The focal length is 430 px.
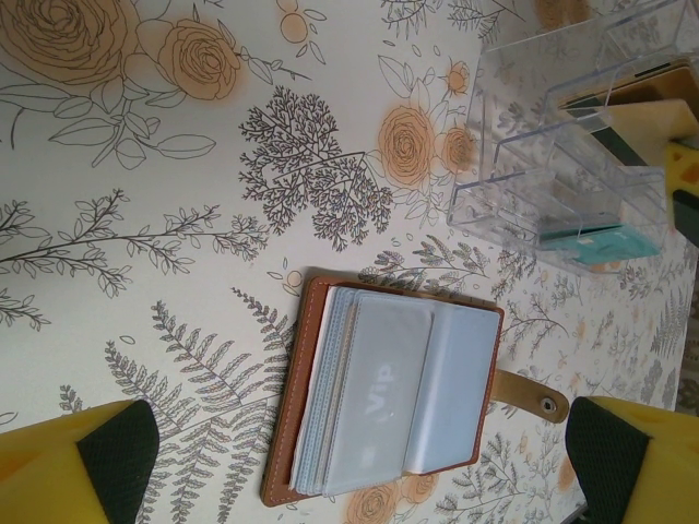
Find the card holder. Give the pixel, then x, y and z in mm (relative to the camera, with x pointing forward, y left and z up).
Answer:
[382, 399], at (210, -15, -67)

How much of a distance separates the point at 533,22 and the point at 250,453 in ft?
0.99

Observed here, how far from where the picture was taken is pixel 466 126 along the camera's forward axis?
24.4cm

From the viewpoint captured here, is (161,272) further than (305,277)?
No

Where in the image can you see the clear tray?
(568, 165)

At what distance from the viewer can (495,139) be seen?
0.862 ft

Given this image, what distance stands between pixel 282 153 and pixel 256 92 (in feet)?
0.08

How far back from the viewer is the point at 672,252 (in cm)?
52.4

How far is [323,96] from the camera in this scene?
0.598ft

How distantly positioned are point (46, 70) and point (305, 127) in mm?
89

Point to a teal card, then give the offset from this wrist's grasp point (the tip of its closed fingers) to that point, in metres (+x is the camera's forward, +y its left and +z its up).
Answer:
(600, 242), offset (0.203, -0.172, 0.048)

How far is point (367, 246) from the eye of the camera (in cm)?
20.8

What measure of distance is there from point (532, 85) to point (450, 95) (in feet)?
0.29

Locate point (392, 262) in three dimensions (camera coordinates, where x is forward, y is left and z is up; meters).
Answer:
(0.220, -0.020, 0.000)

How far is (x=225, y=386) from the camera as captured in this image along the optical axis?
0.17 metres

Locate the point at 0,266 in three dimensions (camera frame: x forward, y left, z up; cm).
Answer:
(12.2, 10.2, -0.1)

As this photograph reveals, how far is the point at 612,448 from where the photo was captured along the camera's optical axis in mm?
78

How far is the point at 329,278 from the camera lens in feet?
0.62

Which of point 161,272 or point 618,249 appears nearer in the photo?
point 161,272

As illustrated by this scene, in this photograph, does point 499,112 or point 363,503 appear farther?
point 499,112
